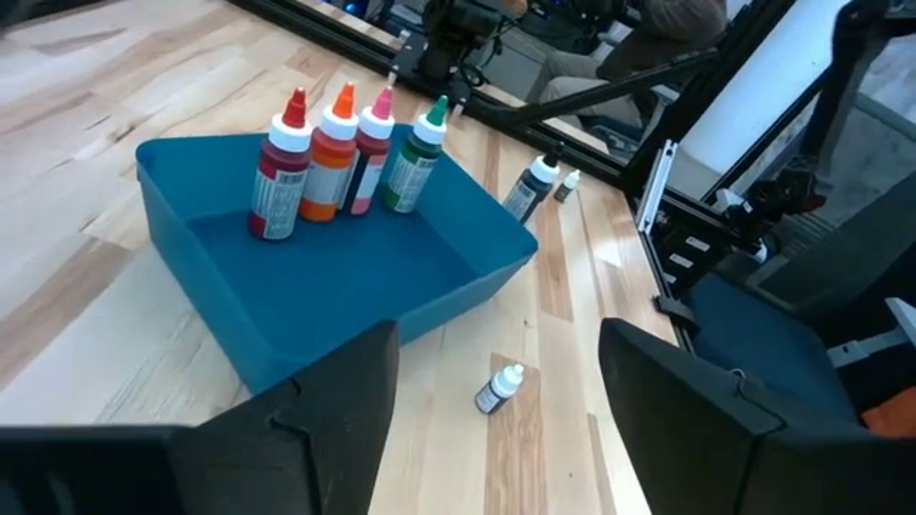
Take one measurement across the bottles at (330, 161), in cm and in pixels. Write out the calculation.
Physical size ≈ 11.8 cm
Endpoints: (320, 221), (345, 83)
Size in pixels = √((345 - 320)² + (221 - 83)²) = 140 px
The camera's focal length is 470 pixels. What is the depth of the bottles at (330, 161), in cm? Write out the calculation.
Distance = focal length × physical size / size in pixels = 470 × 11.8 / 140 = 39.6 cm
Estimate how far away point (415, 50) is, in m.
0.726
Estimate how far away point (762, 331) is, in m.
1.356
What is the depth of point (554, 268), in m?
0.521
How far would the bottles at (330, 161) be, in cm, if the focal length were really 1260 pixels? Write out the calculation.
Distance = focal length × physical size / size in pixels = 1260 × 11.8 / 140 = 106.2 cm
